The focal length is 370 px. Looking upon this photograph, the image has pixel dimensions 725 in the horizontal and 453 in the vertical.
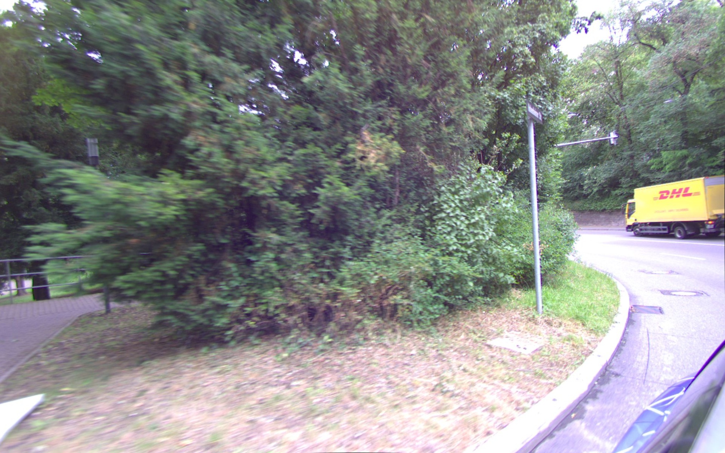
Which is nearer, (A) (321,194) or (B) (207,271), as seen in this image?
(A) (321,194)

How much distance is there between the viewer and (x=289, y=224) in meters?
4.40

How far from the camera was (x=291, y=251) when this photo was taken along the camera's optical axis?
158 inches

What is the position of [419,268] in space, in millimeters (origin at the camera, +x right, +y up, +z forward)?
(782, -570, 4729)

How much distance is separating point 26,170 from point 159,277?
16.0 metres

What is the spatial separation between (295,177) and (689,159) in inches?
1393

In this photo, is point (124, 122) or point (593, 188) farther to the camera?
point (593, 188)

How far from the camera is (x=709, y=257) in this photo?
1391 cm

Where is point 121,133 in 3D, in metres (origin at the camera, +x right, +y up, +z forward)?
(-2.52, 0.91, 4.00)

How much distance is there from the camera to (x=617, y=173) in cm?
3499

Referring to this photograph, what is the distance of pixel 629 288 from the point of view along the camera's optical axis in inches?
341

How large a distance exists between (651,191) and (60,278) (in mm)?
29899

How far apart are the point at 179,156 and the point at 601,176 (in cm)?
4118

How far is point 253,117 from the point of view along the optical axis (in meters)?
3.60

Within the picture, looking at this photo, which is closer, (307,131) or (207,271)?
(207,271)

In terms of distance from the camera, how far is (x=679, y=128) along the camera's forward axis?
108ft

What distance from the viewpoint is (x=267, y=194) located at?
3.51 m

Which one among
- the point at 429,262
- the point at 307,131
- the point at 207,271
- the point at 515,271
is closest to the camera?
the point at 207,271

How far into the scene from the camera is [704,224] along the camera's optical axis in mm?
21288

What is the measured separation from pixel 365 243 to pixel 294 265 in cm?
117

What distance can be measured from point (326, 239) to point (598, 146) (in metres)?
42.6

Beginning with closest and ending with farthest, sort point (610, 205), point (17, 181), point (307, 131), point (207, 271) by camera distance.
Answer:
point (207, 271) < point (307, 131) < point (17, 181) < point (610, 205)

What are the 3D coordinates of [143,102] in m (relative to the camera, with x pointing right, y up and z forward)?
(-1.83, 0.98, 3.20)
